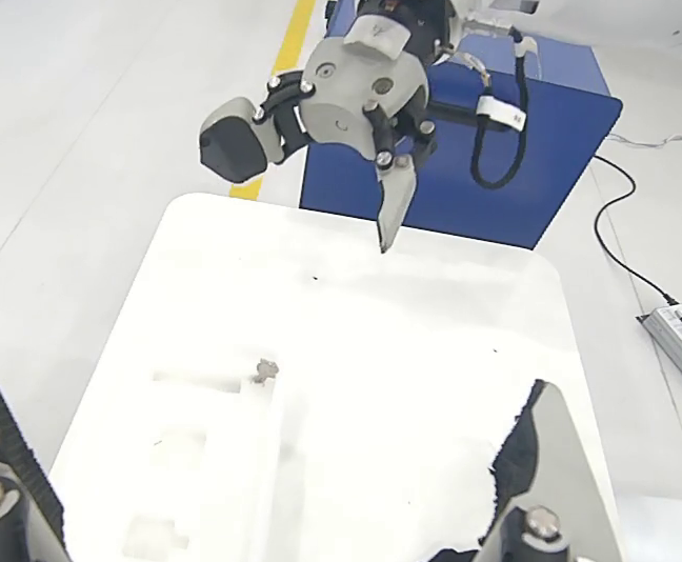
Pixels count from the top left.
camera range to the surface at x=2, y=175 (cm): 164.2
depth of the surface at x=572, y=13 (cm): 40.5
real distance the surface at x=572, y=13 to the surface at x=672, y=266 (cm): 186.3
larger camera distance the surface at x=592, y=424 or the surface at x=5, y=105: surface at x=5, y=105
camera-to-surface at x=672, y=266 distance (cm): 195.7
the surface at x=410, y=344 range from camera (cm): 65.9
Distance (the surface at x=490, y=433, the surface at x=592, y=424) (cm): 13.3
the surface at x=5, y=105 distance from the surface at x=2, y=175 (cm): 46.2
